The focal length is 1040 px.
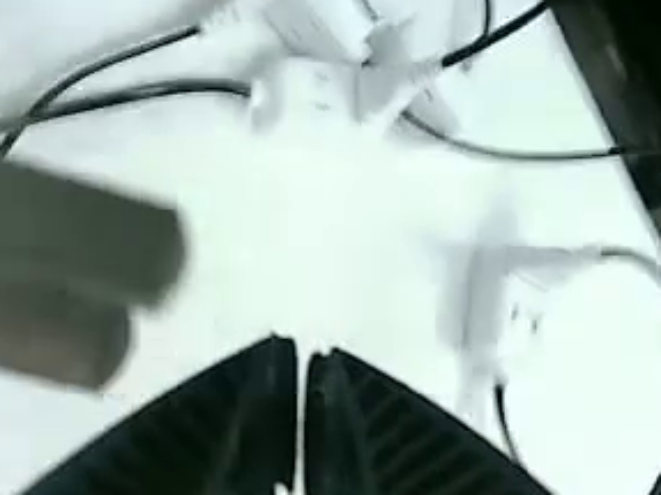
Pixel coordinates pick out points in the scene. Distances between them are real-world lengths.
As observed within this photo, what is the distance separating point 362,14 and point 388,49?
0.058 ft

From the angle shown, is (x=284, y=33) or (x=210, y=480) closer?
(x=210, y=480)

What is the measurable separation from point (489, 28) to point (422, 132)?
2.89 inches

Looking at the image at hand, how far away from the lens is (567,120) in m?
0.496

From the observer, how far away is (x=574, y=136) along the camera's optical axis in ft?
1.627

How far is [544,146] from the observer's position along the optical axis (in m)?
0.483

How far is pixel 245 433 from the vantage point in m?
0.116

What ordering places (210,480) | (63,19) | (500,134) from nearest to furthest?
(210,480)
(63,19)
(500,134)

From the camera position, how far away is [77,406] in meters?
0.332

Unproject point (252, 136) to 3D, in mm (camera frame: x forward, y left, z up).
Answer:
(390, 30, 42)

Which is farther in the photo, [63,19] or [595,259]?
[595,259]

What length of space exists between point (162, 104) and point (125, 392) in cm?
10.3

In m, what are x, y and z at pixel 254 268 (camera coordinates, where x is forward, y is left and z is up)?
(0.378, 0.028, -0.008)

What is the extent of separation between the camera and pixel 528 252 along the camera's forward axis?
0.461 metres

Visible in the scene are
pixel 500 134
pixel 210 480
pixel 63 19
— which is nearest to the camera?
pixel 210 480

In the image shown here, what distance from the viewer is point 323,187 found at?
1.327 feet

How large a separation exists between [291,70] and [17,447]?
0.581ft

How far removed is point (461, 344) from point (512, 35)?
155 mm

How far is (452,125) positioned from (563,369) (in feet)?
0.388

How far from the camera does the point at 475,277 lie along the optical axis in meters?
0.440

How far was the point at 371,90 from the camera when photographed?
0.426 meters

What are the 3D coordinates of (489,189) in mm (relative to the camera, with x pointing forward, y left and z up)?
(456, -70, 25)

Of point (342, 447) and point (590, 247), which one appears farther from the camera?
point (590, 247)
